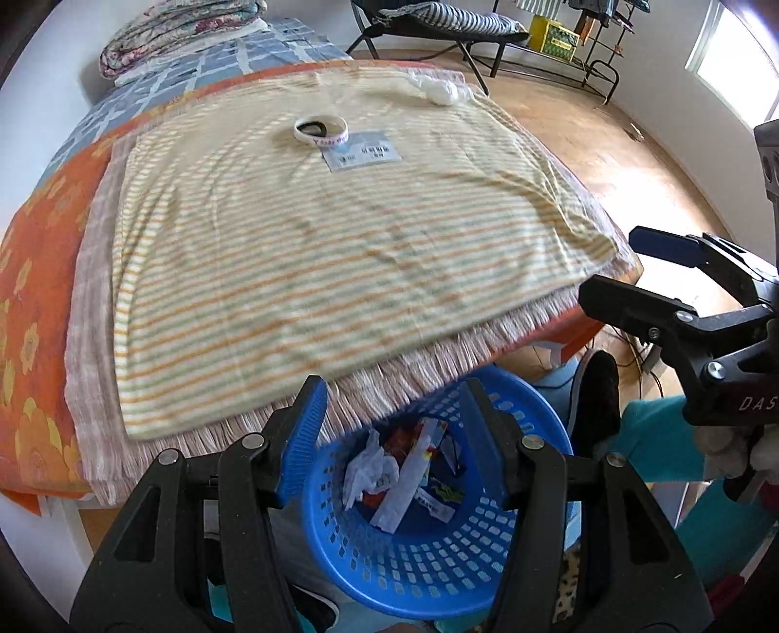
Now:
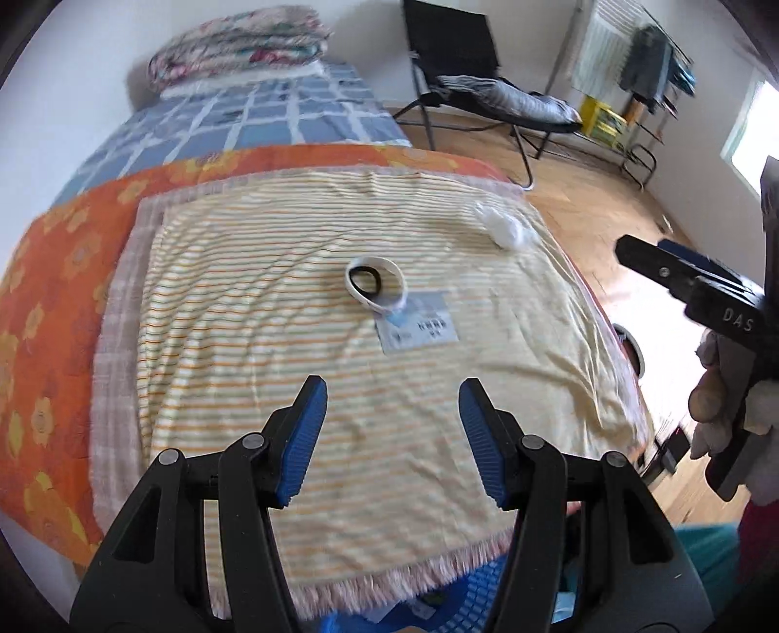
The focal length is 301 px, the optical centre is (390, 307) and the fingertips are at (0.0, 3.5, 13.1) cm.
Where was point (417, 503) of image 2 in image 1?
[377, 287]
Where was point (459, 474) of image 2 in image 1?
[418, 256]
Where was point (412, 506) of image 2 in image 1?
[372, 291]
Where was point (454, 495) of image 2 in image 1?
[418, 279]
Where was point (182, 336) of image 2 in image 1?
[154, 203]
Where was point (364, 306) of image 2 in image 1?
[311, 145]
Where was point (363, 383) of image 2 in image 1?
[313, 193]
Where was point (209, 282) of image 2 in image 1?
[177, 164]
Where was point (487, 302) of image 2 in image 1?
[429, 137]
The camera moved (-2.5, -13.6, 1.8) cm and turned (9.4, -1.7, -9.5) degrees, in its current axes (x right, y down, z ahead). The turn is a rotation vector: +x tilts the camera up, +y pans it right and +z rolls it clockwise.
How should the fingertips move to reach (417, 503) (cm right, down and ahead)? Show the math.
In image 1: (377, 287)
Lens distortion: too large to triangulate
Estimated depth ~ 20.2 cm
Right of the camera ~ 2.1 cm
Down from the camera ~ 15.5 cm
Offset = (right, down, depth) - fingertips = (2.1, 15.5, 20.2) - (0.0, 3.5, 13.1) = (2.1, 12.0, 7.1) cm
If I closed now, would that point be between the fingertips? no
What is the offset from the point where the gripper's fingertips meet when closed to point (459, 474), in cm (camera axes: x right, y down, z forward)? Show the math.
In image 1: (418, 256)
Lens distortion: too large to triangulate
Estimated depth ~ 22.0 cm
Right of the camera ~ 5.8 cm
Down from the camera ~ 14.0 cm
Offset = (right, down, depth) - fingertips = (5.8, 14.0, 22.0) - (0.0, 3.5, 13.1) = (5.8, 10.5, 8.9) cm
If I closed now, would that point be between the fingertips? no
